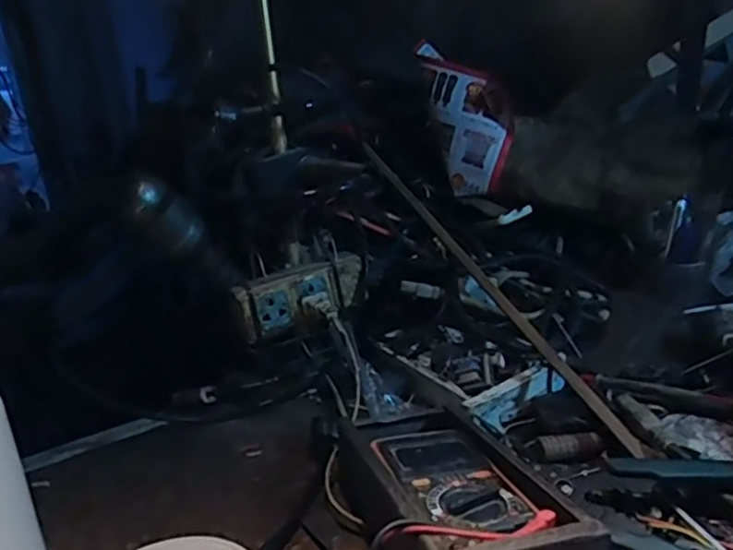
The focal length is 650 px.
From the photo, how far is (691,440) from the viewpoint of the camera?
1.701 ft

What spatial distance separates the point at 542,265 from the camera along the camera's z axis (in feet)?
2.38

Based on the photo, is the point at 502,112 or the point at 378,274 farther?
the point at 502,112

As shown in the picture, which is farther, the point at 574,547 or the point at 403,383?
the point at 403,383

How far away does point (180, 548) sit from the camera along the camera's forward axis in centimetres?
44.7

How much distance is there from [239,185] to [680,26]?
0.51 meters

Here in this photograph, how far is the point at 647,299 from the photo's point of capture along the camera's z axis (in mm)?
701

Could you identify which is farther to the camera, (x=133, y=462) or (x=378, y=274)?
(x=378, y=274)

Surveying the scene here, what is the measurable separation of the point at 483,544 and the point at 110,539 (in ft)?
0.96

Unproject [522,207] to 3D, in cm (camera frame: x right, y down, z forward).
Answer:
(18.7, -8.1, 77.6)

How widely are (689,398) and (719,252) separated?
214mm

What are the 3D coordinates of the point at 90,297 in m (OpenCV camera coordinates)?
(-0.696, 0.057, 1.635)

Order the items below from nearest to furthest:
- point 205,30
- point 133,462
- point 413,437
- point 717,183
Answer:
point 413,437, point 133,462, point 717,183, point 205,30

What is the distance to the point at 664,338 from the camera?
657mm

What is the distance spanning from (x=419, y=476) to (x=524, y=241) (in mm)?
379

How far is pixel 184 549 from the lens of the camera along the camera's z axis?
44.7cm

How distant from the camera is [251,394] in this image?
66.1 centimetres

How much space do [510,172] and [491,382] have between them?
0.29 meters

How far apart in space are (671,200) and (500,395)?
13.15 inches

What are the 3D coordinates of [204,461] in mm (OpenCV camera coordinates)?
(-142, 164, 570)

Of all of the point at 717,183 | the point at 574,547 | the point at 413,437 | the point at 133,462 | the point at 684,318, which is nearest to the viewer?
the point at 574,547

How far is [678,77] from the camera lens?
0.80 metres

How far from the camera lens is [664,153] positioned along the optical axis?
733mm
